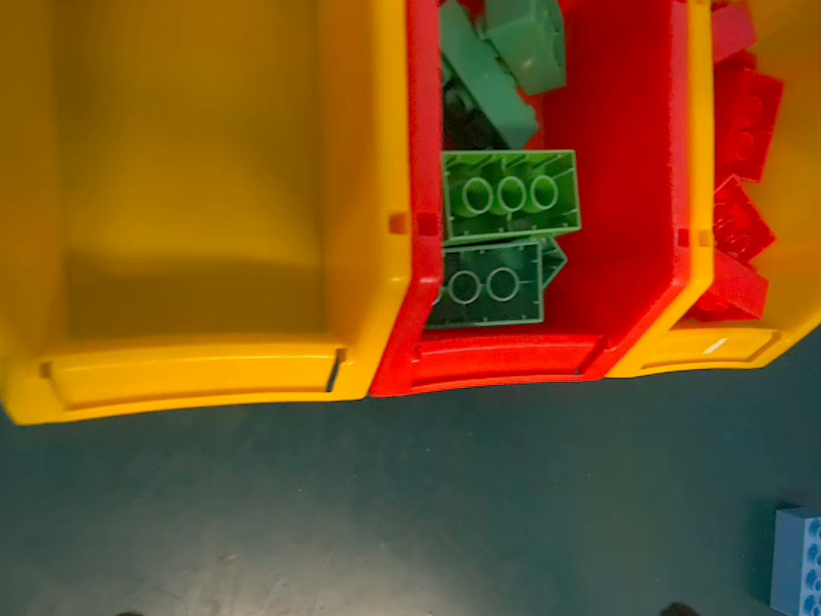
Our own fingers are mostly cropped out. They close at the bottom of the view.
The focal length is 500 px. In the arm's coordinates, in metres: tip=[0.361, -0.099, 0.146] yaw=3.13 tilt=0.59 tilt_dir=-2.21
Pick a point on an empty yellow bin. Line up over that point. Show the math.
Empty yellow bin: pixel (188, 87)
Where the gripper would land: (281, 448)
Error right in the picture ≈ -0.038 m
Error up in the picture ≈ 0.143 m
Picture right, in the arm's axes = (cos(yaw), sin(yaw)) = (cos(3.13), sin(3.13)) = (-1.000, 0.012)
Picture up, in the arm's axes = (-sin(yaw), cos(yaw)) = (-0.012, -1.000)
Move = error right × picture right + error up × picture up = -0.038 × (-1.000, 0.012) + 0.143 × (-0.012, -1.000) = (0.036, -0.143) m
Goal = tip + move = (0.361, -0.099) + (0.036, -0.143) = (0.397, -0.242) m
Length of the move = √(0.036² + (-0.143)²) = 0.147 m
Already lined up (within 0.02 m)? 0.147 ≥ 0.02, so no
